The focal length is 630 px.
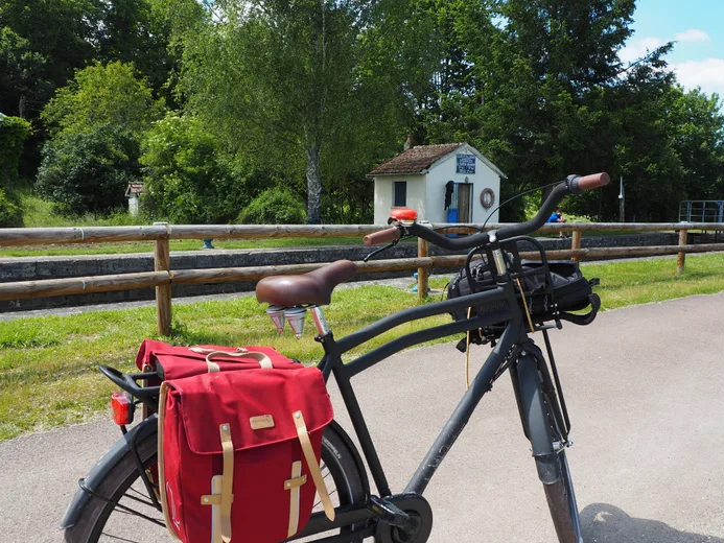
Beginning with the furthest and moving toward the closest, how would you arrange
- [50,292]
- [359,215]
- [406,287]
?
[359,215] > [406,287] > [50,292]

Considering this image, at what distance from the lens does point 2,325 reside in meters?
7.55

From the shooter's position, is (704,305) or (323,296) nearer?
(323,296)

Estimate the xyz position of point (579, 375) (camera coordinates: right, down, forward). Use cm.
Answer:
(186, 89, 531)

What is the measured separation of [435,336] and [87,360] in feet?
14.1

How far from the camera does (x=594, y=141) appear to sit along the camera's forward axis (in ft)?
86.1

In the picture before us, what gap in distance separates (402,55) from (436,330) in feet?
81.8

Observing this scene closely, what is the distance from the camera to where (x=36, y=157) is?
1649 inches

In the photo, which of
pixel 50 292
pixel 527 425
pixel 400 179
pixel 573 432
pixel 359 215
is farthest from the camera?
pixel 359 215

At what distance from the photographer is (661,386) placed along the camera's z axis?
5021mm

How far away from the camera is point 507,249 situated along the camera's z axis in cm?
245

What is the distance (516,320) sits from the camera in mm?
2451

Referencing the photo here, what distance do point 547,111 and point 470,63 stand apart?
41.2ft

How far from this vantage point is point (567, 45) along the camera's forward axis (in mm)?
26773

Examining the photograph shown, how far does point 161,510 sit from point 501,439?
8.22 feet

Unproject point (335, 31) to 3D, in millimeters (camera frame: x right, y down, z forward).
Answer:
(-925, -8541, 22389)

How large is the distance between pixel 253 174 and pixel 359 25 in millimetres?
8105

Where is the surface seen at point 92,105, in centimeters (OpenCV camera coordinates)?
(-1454, -894, 3439)

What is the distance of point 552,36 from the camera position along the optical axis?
27.8 metres

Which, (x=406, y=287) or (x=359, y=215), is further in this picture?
(x=359, y=215)

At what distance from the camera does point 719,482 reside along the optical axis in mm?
3409

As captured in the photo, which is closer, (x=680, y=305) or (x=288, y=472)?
(x=288, y=472)

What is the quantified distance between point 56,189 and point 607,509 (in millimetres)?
29746
